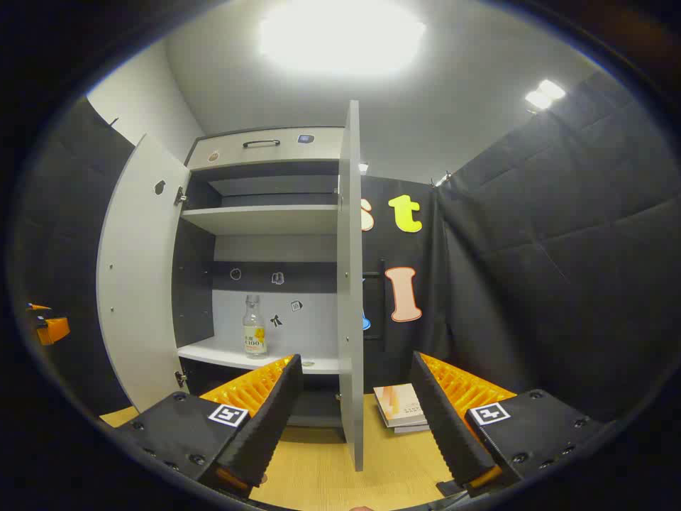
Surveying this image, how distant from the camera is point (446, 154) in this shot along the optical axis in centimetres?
204.3

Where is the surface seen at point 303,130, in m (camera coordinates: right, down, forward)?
(-0.123, -0.453, 0.614)

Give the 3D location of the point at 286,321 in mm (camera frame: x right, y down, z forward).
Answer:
(-203, 274, 783)

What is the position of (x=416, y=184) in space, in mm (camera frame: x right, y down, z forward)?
(511, -547, 1395)

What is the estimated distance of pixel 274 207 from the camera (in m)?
0.590

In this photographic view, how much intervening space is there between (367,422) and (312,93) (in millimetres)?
2714

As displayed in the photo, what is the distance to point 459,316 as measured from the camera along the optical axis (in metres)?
1.004

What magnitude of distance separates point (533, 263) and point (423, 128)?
1.999 meters

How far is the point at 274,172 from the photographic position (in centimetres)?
65.3

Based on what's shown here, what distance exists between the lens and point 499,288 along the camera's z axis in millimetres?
794

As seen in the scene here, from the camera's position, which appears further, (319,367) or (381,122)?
(381,122)

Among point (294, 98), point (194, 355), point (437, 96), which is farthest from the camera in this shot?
point (294, 98)

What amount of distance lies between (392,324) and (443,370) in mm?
996

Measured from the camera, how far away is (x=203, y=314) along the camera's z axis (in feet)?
2.287

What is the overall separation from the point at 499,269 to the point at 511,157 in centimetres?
60.3

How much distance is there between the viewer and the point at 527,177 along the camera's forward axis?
648mm

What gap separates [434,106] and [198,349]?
8.336 feet

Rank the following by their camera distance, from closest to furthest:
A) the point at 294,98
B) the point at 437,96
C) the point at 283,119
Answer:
the point at 437,96 < the point at 294,98 < the point at 283,119

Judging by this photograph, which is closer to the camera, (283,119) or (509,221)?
(509,221)

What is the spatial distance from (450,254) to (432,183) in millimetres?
670

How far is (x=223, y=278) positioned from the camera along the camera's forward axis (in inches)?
31.19

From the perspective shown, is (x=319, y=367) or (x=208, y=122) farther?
(x=208, y=122)

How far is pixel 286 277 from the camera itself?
813 mm
